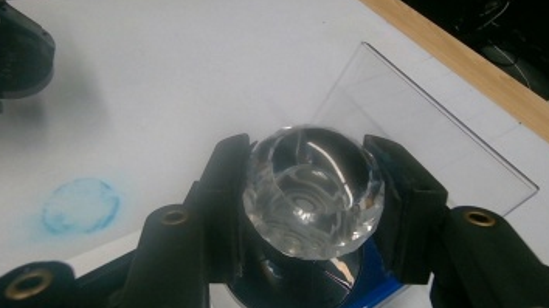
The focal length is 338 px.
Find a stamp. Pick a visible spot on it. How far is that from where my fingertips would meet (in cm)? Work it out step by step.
Where the fingertips would meet: pixel (305, 178), depth ≈ 11.2 cm
Stamp: pixel (311, 193), depth ≈ 8.7 cm
Ahead = object depth − fingertip depth = 8.7 − 11.2 = -2.5 cm
Right of the fingertips ≈ 0.0 cm
Down from the fingertips ≈ 0.2 cm
Straight-line distance = √(ahead² + right² + down²) = √((-2.5)² + 0.0² + 0.2²) = 2.5 cm
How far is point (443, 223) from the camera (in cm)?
7.5
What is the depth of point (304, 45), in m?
0.381
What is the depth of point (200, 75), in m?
0.329
